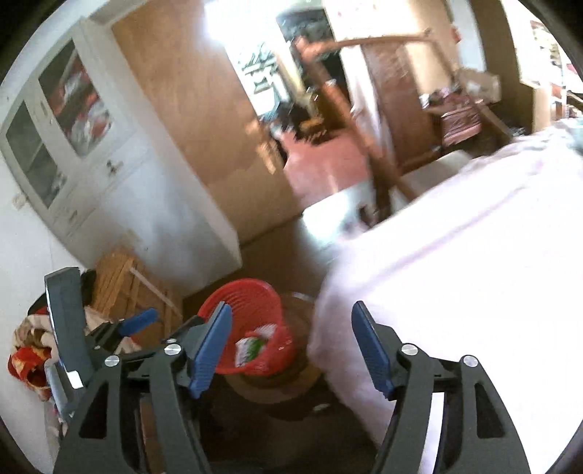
nearer the camera? the spot at pixel (215, 184) or the spot at pixel (244, 227)
Format: JSON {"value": "spot at pixel (215, 184)"}
depth of the spot at pixel (138, 101)
(in millimetres) Format: JSON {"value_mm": 749}
So how far is the spot at pixel (215, 184) from the spot at pixel (192, 110)? (in millimetres) Format: JSON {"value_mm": 507}
What's the distance to the spot at pixel (311, 370) from the camera position? (in millimetres) Format: JSON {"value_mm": 486}
In this picture, how far from the camera is the spot at pixel (192, 110)? (in millimetres) Format: JSON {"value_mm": 1042}
What is the true 3D distance from the spot at pixel (140, 227) to the spot at pixel (138, 101)? (in millimetres) Format: JSON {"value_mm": 666}
is the spot at pixel (140, 227) behind the spot at pixel (134, 158) depth-wise
Format: JSON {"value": true}
